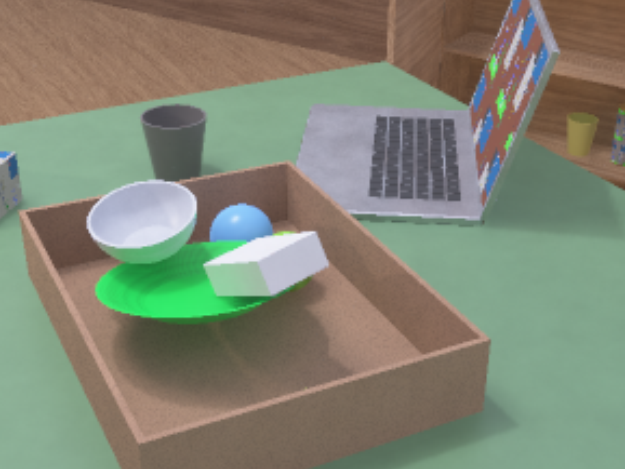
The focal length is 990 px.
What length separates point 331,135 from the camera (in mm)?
1363

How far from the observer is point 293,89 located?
1554 millimetres

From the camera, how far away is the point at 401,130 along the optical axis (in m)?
1.379

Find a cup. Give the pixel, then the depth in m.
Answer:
(174,143), 1.210 m

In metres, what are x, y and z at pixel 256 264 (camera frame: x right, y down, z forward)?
(-0.046, 0.025, 0.825)

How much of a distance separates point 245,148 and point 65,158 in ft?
0.769

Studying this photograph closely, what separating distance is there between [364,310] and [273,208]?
0.694ft

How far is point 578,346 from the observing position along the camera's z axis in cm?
93.6

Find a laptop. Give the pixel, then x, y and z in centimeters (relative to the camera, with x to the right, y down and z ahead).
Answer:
[431,143], at (16.1, -12.3, 133.8)

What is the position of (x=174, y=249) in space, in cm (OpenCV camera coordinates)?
(-13.1, 1.4, 94.7)

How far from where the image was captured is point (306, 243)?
845 millimetres

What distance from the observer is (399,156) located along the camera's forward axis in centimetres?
129.8

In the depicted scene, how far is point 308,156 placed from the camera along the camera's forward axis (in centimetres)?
129.8

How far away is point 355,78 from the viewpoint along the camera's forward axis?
1602mm
